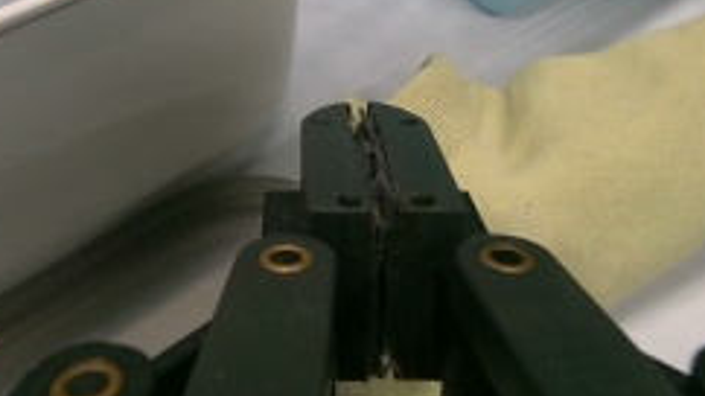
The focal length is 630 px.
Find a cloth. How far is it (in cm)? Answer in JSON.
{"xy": [639, 141], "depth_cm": 14.8}
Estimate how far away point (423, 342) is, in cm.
8.1
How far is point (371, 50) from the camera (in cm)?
19.2
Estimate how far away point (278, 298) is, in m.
0.066
